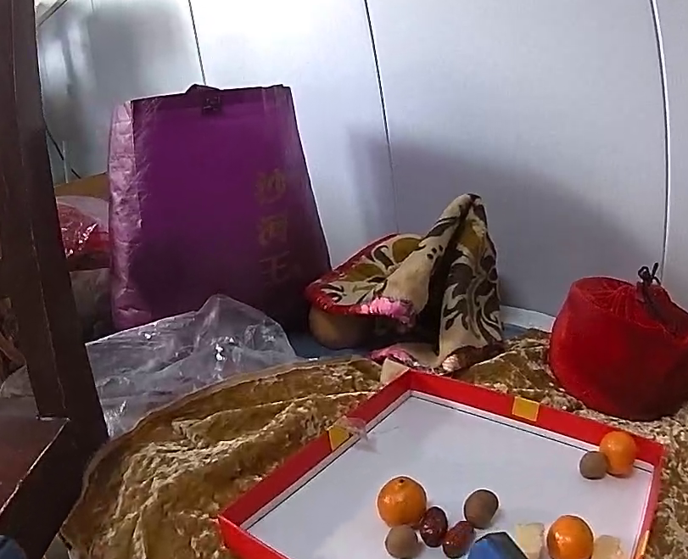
<question>Give me the range from the camera to the spot at pixel 242,543.</question>
<answer>11.7 in.</answer>
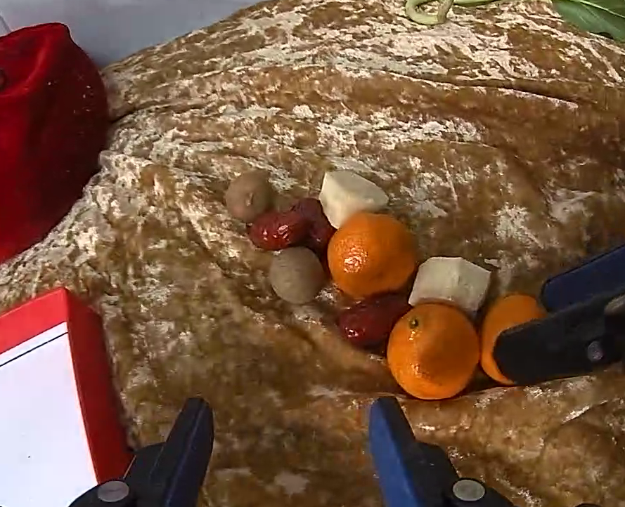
<question>Give me the range from the camera to the spot at pixel 22,188.</question>
<answer>7.4 in.</answer>
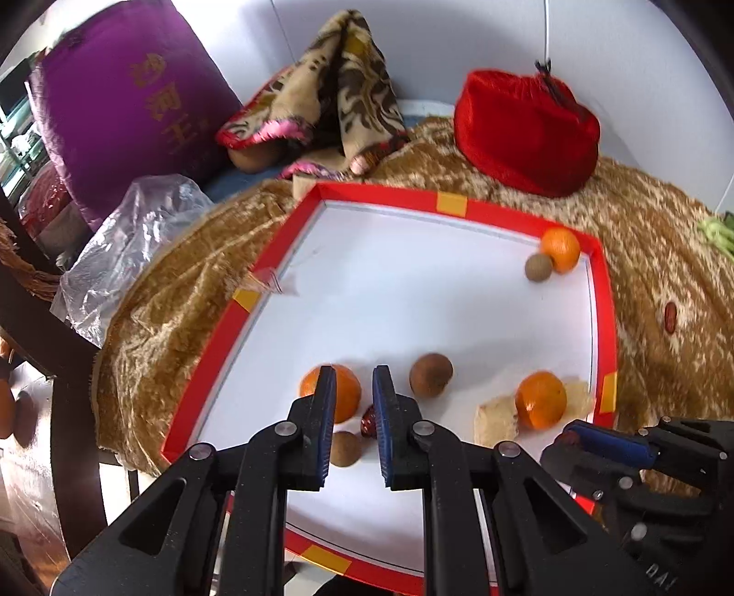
<question>Give me the range from the camera to the spot at pixel 515,229.</question>
<answer>7.8 in.</answer>
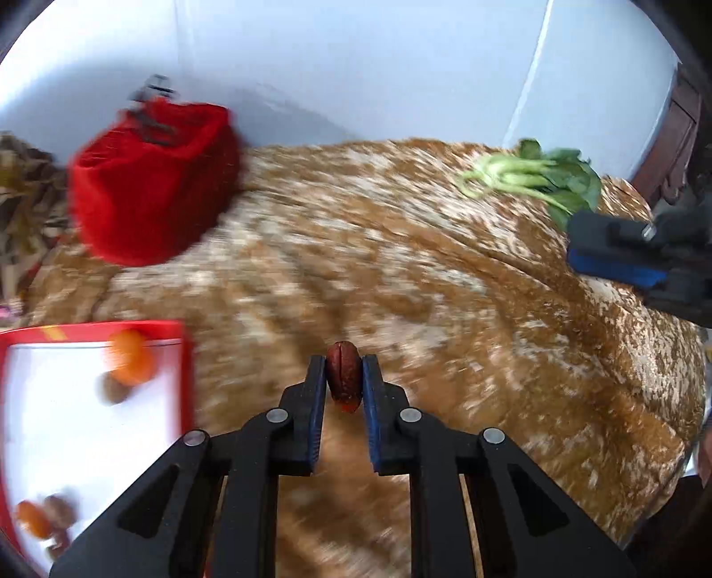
<question>Give me the range from the camera to the spot at pixel 576,306.</question>
<answer>6.6 in.</answer>
